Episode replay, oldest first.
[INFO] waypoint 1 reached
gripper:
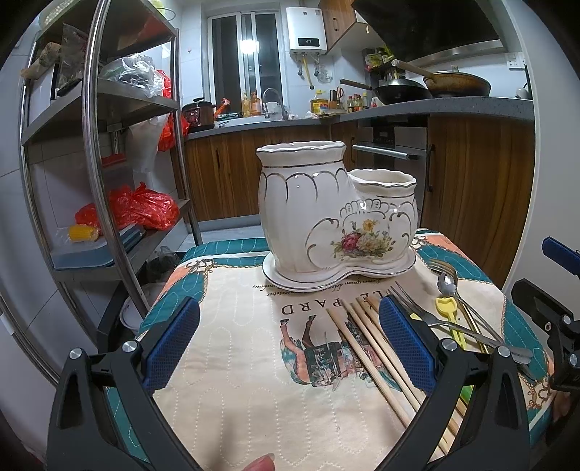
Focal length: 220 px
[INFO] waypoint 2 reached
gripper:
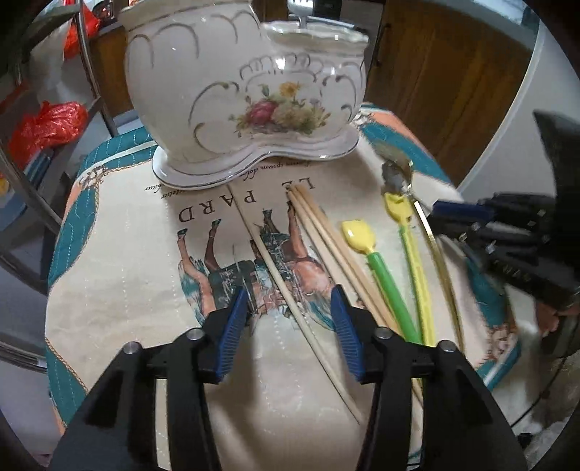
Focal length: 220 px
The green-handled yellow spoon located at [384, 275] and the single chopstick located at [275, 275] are 3 in apart.
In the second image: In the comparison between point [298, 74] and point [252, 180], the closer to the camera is point [298, 74].
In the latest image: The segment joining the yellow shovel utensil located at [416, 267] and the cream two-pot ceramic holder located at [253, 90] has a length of 6 in.
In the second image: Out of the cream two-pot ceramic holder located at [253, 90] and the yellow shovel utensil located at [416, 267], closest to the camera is the cream two-pot ceramic holder.
